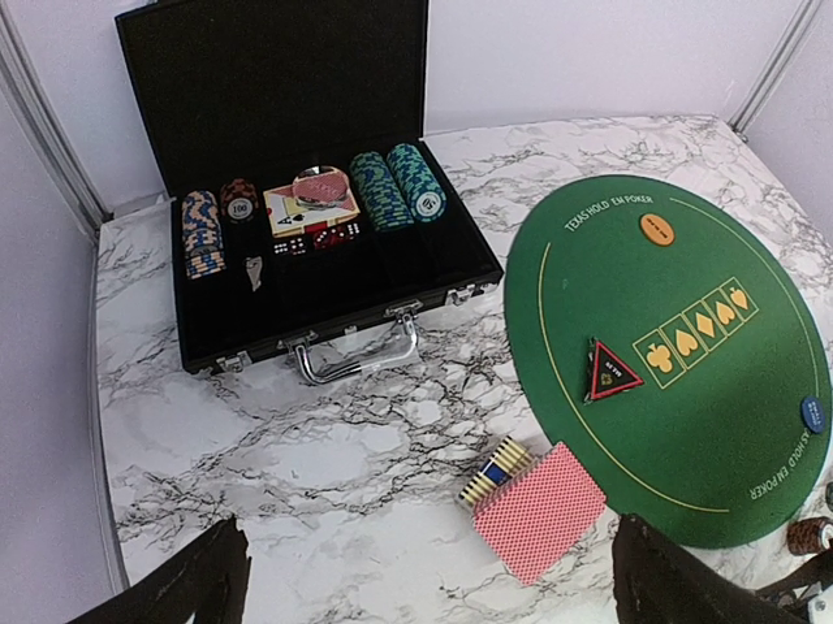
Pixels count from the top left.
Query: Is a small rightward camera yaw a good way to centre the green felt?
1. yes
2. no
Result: 1.
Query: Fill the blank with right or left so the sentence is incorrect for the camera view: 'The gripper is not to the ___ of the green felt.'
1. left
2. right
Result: 1.
